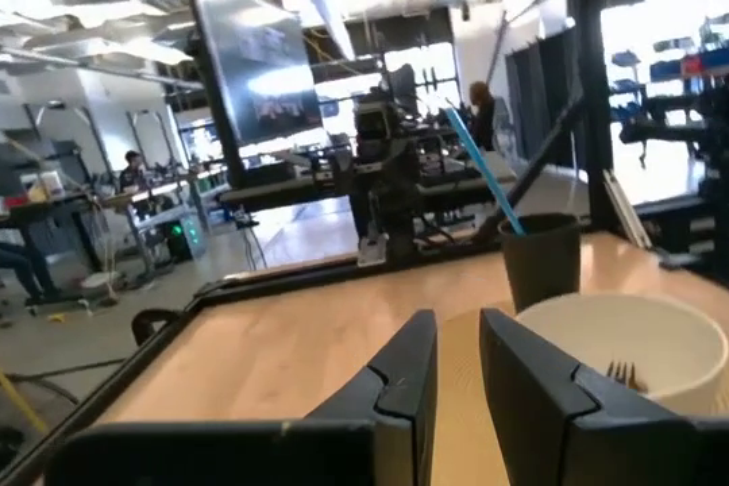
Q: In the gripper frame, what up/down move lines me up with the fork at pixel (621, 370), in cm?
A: Move the gripper 16.8 cm down.
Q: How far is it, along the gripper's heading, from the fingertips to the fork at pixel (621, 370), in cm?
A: About 21.5 cm along the axis.
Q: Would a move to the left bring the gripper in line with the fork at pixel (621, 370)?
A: no
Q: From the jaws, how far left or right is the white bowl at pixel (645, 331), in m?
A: Estimate: 0.182 m right.
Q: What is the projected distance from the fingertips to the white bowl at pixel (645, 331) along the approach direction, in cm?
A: Approx. 22.0 cm.
